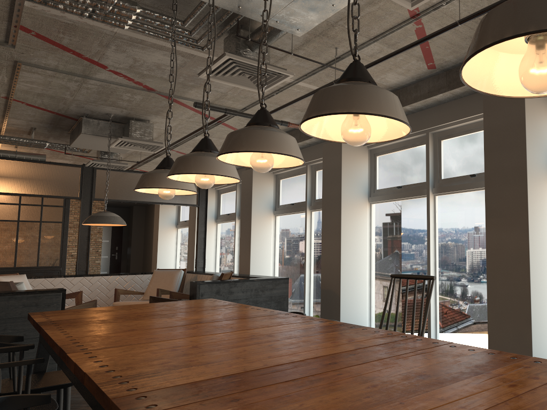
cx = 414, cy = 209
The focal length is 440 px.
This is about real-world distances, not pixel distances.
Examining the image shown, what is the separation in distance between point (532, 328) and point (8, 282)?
502cm

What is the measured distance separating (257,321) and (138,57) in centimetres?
346

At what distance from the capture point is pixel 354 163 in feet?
20.0

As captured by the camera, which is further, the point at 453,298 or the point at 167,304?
the point at 453,298

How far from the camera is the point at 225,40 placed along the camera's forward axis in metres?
3.92

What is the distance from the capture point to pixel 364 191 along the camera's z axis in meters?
6.18

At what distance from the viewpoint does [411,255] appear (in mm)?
5660

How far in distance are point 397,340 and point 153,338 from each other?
3.55ft

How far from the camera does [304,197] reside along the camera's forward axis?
25.1 ft

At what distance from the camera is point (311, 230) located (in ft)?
24.2

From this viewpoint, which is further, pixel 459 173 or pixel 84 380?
pixel 459 173

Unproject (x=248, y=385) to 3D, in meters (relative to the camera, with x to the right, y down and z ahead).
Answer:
(-0.47, 0.50, 1.26)

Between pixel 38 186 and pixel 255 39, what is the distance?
6315 mm

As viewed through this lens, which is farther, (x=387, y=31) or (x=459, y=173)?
(x=459, y=173)

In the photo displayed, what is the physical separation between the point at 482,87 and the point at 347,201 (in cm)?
498

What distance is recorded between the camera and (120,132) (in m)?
6.59

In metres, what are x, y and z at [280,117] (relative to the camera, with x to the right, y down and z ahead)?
(-1.93, -1.33, 6.39)

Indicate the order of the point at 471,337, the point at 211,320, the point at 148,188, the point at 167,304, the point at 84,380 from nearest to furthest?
1. the point at 84,380
2. the point at 211,320
3. the point at 148,188
4. the point at 167,304
5. the point at 471,337

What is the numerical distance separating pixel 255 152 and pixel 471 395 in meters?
1.32

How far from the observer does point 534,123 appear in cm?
408

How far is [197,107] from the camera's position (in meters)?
4.84

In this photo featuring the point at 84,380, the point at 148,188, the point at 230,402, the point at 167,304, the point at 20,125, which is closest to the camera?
the point at 230,402

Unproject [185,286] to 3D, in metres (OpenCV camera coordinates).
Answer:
(-4.17, 1.41, 8.11)
